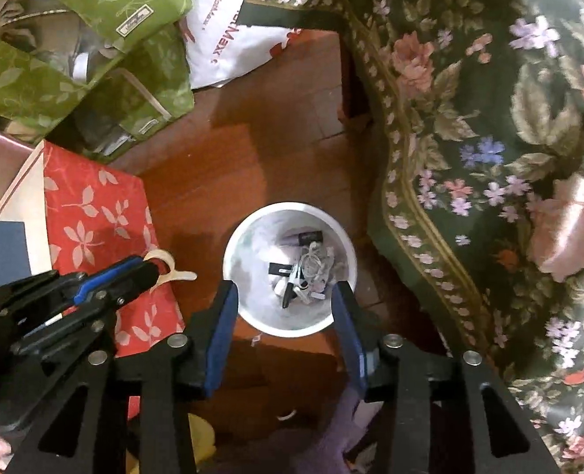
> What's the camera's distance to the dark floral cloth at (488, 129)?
0.105 m.
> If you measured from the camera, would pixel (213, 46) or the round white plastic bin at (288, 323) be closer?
The round white plastic bin at (288, 323).
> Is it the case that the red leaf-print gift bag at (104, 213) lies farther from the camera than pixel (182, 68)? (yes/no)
No.
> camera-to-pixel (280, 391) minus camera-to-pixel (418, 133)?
0.383 m.
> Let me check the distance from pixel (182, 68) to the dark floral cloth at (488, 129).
0.684 m.
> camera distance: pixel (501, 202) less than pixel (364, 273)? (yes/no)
Yes.
